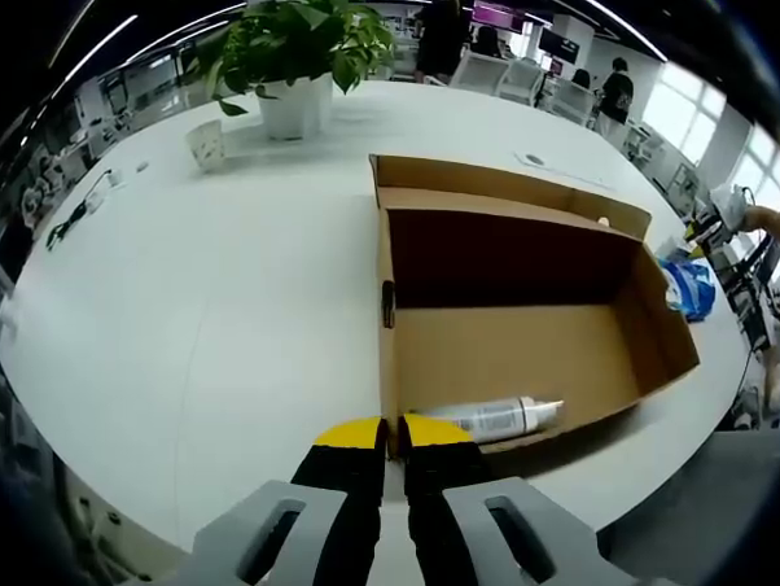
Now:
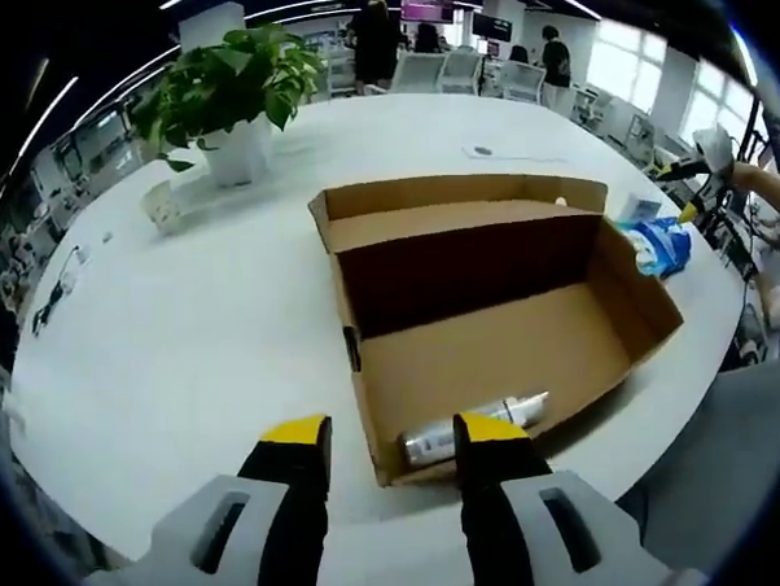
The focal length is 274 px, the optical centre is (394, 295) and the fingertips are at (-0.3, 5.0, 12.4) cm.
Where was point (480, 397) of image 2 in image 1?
[499, 389]
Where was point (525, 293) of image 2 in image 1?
[556, 301]
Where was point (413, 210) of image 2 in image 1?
[464, 195]
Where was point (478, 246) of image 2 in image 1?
[526, 240]
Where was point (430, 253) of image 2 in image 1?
[480, 234]
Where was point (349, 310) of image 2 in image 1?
[391, 267]
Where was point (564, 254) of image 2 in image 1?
[600, 271]
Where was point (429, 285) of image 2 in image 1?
[470, 267]
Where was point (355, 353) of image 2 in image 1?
[389, 310]
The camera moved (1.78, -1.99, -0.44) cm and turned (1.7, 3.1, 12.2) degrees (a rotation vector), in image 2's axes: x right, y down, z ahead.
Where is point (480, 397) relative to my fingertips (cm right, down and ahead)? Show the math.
In image 1: (499, 389)
Lens distortion: small
Corrected for the turn = (499, 389) rotated by (-1.7, -3.1, -12.2) degrees = (501, 373)
Disparity in y = 373 − 397 = -24 px
Pixels from centre = 373 − 295 = 78 px
Depth = (focal length × move down − pixels from centre × move ahead) ÷ disparity = (274 × (-1.99) − 78 × (-0.44)) ÷ (-24) = (-545.26 − (-34.32)) ÷ (-24) = -510.94 ÷ (-24) = 21.3 cm
Right of the camera ≈ 7.3 cm
Down from the camera ≈ 8.6 cm
From the fingertips = (right, down, depth) − fingertips = (7.3, 8.6, 21.3) − (-0.3, 5.0, 12.4) = (7.6, 3.6, 8.9) cm
Between the fingers? no
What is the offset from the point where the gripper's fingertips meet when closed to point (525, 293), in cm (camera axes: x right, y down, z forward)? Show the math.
In image 1: (556, 301)
Lens distortion: too large to triangulate
Depth ≈ 27.3 cm
Right of the camera ≈ 14.2 cm
Down from the camera ≈ -0.2 cm
From the fingertips = (right, down, depth) − fingertips = (14.2, -0.2, 27.3) − (-0.3, 5.0, 12.4) = (14.5, -5.2, 14.9) cm
Between the fingers? no
